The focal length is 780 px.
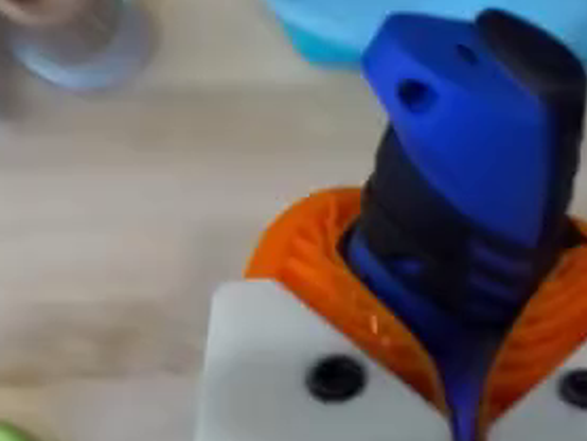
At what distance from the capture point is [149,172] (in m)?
0.518

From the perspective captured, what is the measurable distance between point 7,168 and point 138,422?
0.598 feet

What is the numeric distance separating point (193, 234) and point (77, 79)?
4.98 inches

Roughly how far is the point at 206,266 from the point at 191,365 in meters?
0.060

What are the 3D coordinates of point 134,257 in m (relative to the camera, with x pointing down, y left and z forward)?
(0.022, 0.094, 0.505)

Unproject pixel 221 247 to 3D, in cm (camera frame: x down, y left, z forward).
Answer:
(1.6, 4.2, 49.9)

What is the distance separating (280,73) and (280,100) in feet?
0.065

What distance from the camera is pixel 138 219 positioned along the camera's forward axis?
51.1 cm

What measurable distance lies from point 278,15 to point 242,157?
0.309 ft

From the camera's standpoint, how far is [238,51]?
0.532 meters

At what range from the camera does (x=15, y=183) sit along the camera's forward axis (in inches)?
20.82

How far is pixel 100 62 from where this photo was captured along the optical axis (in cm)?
52.2

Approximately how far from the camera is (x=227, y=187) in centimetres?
50.8

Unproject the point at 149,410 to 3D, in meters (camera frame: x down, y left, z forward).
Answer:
(0.109, 0.080, 0.479)

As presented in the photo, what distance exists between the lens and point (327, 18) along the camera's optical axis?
0.487 meters

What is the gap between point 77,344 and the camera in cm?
49.6

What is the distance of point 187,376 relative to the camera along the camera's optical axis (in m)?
0.481

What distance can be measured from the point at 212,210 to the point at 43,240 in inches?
4.04
